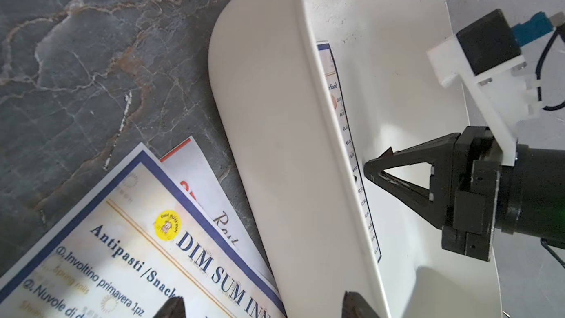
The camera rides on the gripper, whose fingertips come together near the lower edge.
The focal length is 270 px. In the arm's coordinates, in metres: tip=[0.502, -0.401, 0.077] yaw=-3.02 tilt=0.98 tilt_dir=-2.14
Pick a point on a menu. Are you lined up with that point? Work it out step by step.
Menu: pixel (135, 249)
Going straight down, the gripper lands at: (264, 312)
Offset right in the image ≈ -0.027 m
Offset up in the image ≈ 0.018 m
Image right, in the arm's axes = (cos(yaw), sin(yaw)) = (cos(-3.02), sin(-3.02)) = (-0.993, -0.121)
Image up, in the arm's axes = (-sin(yaw), cos(yaw)) = (0.121, -0.993)
Move = offset right × image right + offset up × image up = -0.027 × (-0.993, -0.121) + 0.018 × (0.121, -0.993) = (0.029, -0.015) m
Target = tip + move = (0.502, -0.401) + (0.029, -0.015) = (0.531, -0.416) m
Distance to move = √(0.029² + (-0.015)²) = 0.033 m
Lined up (within 0.02 m)? 0.033 ≥ 0.02, so no
